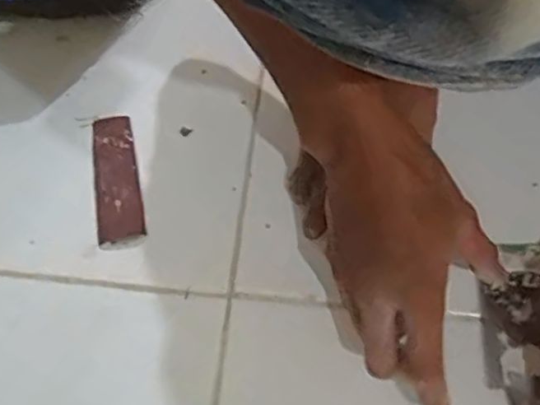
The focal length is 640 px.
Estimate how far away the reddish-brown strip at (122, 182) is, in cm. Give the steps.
Edge pixels: (113, 116), (122, 246)
Physical size ≈ 9.6 cm
Size in the image = √((122 - 113)² + (246 - 116)²) = 130 px
Distance = focal length · physical size / size in the image = 640 · 9.6 / 130 = 47.3 cm
